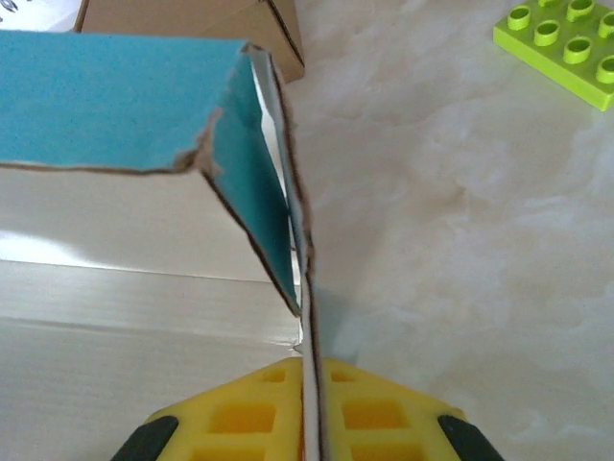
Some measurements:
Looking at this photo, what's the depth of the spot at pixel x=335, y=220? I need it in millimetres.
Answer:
Approximately 180 millimetres.
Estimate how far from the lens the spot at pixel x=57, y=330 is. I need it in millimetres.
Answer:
About 182 millimetres.
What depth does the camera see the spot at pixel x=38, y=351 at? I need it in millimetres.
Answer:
Roughly 180 millimetres from the viewpoint.
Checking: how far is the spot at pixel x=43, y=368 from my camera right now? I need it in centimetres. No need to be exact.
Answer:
18 centimetres.
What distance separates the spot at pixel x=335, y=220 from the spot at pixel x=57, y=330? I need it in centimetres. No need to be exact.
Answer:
Around 15 centimetres.
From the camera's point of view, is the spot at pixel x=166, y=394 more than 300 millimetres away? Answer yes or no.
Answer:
no
